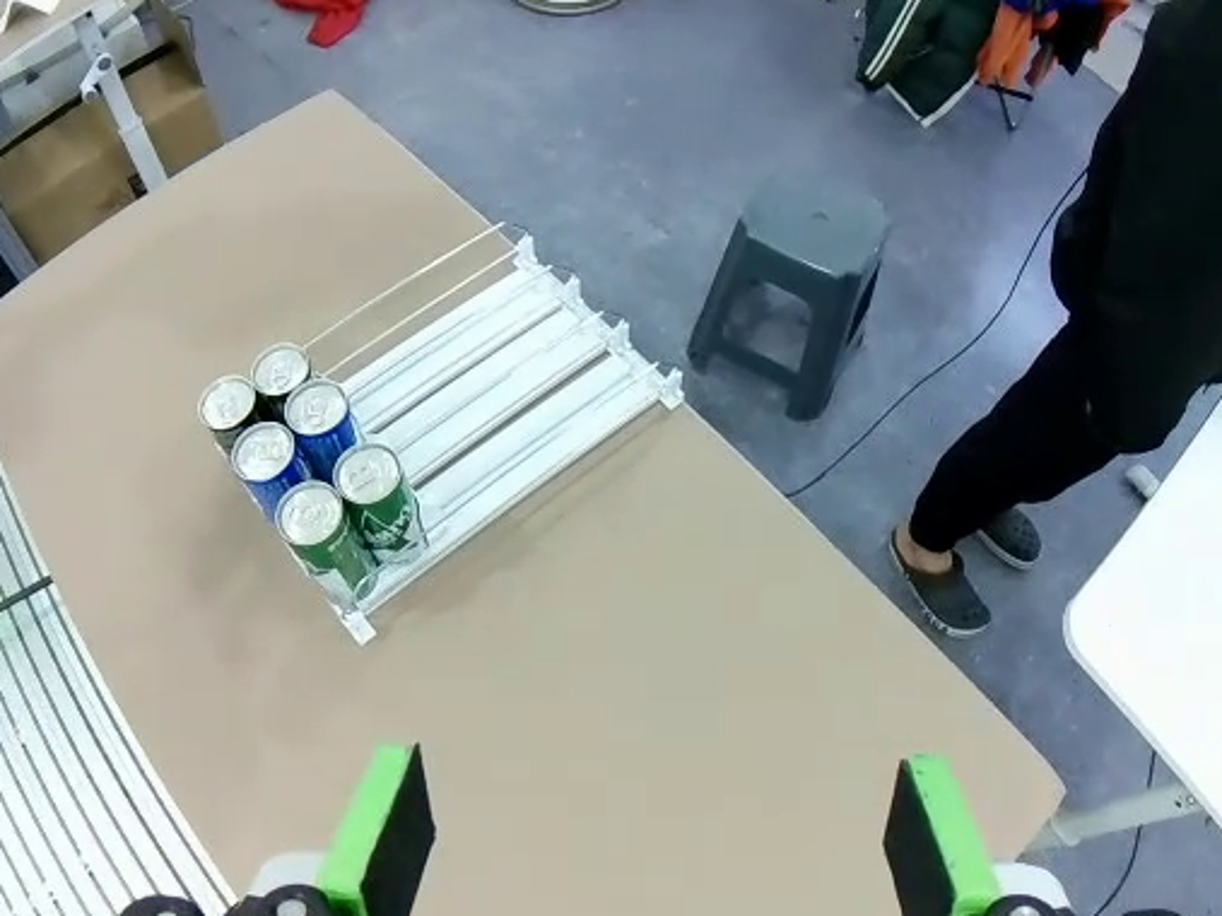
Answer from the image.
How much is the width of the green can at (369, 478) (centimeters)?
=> around 5.2 cm
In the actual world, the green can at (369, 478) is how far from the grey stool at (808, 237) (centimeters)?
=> around 117.9 cm
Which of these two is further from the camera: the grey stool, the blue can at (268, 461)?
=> the grey stool
